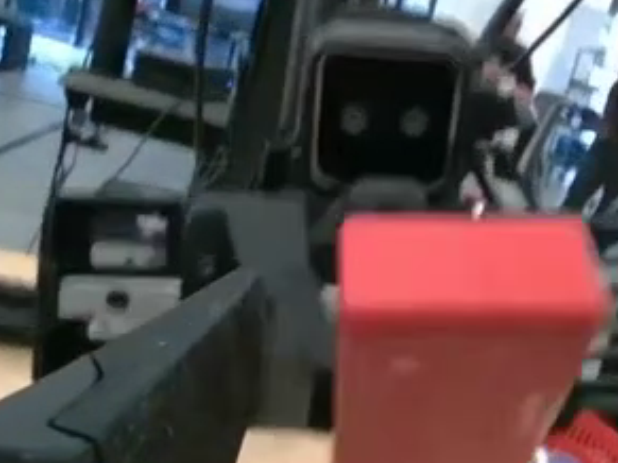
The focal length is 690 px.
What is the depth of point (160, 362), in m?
0.073
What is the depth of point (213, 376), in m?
0.083
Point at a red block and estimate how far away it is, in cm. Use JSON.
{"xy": [474, 294], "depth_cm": 8.7}
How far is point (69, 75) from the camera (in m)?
0.938
